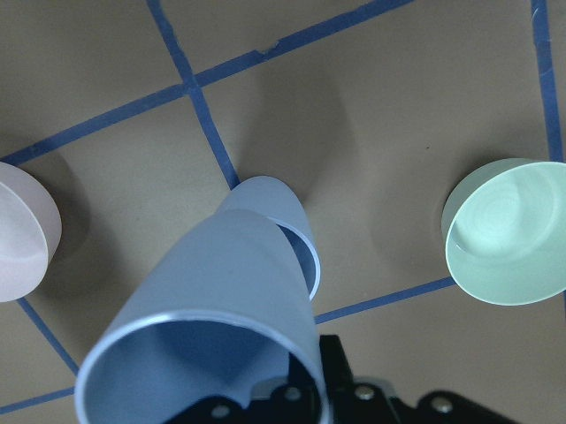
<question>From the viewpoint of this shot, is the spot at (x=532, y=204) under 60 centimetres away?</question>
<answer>yep</answer>
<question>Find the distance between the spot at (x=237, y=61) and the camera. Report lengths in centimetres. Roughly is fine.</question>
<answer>It's 29 centimetres away.</answer>
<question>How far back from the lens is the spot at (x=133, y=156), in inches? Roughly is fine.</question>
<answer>Maybe 13 inches.</answer>
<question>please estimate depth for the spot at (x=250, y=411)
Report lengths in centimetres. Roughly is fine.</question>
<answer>It's about 11 centimetres away.</answer>
